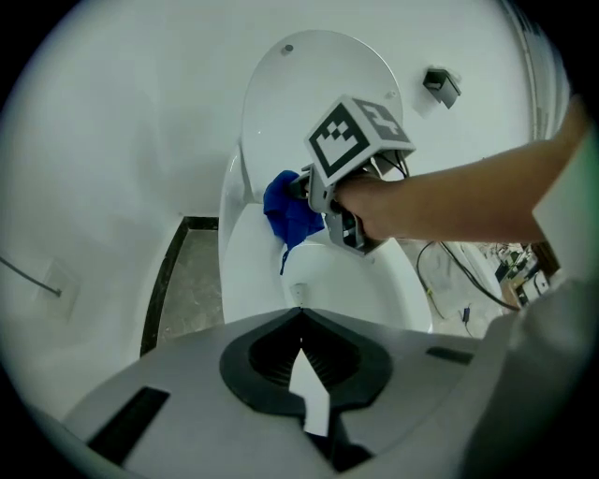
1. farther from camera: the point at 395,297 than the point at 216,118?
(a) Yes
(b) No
(b) No
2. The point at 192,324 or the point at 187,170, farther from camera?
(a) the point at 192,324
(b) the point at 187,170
(b) the point at 187,170
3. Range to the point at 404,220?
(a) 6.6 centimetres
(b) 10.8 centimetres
(b) 10.8 centimetres
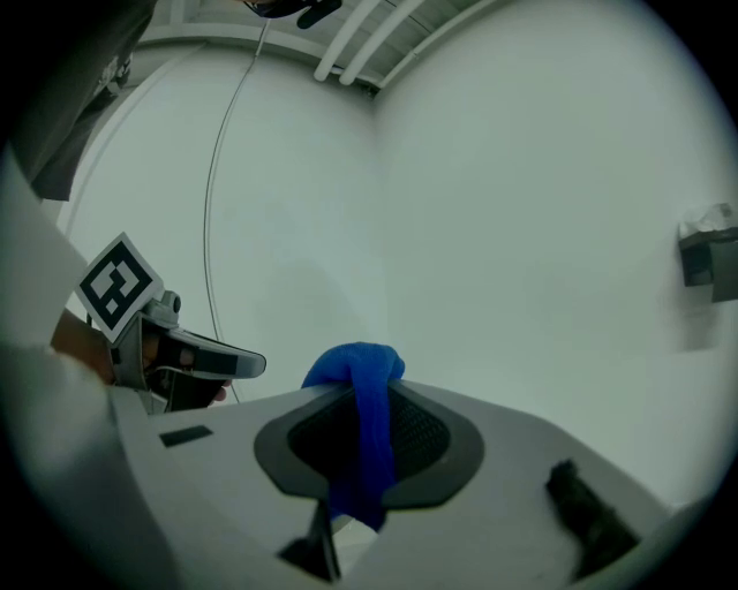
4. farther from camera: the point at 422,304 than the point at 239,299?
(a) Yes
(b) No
(a) Yes
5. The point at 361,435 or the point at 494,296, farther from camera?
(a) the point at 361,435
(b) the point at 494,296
(b) the point at 494,296
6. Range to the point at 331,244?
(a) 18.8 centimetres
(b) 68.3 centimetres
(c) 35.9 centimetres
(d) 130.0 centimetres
(b) 68.3 centimetres
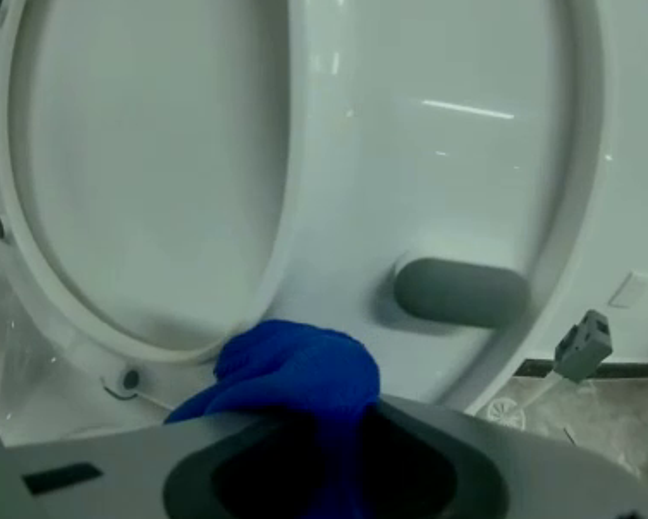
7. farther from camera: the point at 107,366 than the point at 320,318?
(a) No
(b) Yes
(b) Yes
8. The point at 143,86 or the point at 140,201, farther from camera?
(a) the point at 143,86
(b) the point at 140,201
(b) the point at 140,201
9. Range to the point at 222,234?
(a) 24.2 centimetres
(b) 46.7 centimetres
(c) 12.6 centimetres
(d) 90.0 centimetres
(c) 12.6 centimetres
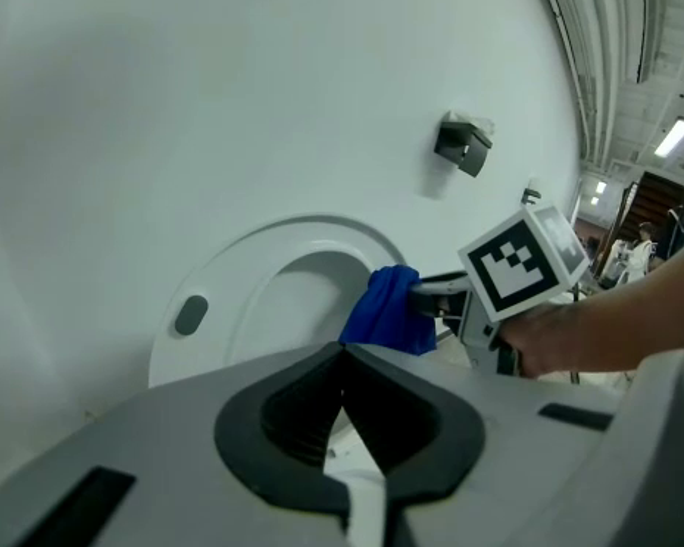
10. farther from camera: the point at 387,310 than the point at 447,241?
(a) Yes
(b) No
(b) No
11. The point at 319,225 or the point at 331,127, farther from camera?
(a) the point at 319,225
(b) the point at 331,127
(b) the point at 331,127
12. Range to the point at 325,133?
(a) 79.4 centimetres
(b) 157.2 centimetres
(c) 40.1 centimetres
(c) 40.1 centimetres
